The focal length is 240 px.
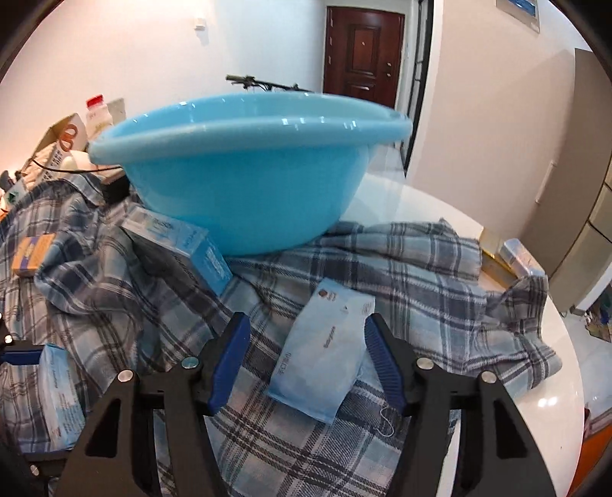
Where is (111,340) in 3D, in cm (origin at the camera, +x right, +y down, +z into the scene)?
(-14.5, 6.3, 12.3)

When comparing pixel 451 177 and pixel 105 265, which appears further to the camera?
pixel 451 177

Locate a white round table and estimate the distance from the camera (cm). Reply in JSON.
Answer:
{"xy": [421, 207], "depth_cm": 28.8}

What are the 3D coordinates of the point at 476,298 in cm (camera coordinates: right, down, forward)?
(14.1, 3.5, 15.4)

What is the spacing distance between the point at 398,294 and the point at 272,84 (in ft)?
4.256

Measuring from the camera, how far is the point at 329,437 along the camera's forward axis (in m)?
0.097

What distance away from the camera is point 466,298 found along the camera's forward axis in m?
0.155

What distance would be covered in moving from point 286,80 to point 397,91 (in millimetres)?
1995

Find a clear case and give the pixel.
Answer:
(520,256)

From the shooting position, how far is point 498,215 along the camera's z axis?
45.71 inches

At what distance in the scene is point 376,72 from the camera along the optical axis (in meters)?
2.688

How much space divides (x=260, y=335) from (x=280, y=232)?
0.075m

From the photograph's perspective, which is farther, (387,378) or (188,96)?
(188,96)

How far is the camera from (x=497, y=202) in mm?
1112

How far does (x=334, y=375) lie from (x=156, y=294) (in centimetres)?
14.8

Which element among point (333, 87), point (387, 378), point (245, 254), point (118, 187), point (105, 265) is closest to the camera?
point (387, 378)

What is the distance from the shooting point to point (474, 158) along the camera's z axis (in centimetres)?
101.9

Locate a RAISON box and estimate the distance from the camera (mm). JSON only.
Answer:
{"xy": [191, 245], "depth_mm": 131}

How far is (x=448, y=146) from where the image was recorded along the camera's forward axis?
1051 mm

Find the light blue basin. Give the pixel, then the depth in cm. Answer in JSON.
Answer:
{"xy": [245, 130], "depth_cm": 8.2}

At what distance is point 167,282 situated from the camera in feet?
0.563
